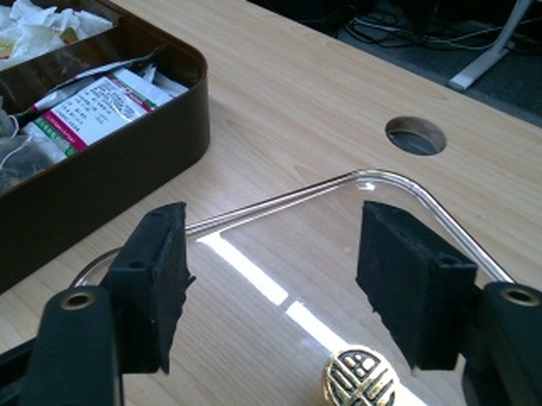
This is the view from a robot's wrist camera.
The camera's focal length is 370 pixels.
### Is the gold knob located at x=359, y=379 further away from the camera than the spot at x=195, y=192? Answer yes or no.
no

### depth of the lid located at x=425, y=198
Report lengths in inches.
10.6 inches

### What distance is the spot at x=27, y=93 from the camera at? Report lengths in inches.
10.4 inches

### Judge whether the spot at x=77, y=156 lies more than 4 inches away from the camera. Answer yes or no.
yes

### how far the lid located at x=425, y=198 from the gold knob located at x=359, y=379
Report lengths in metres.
0.152 metres

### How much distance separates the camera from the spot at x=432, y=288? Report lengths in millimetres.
72 millimetres

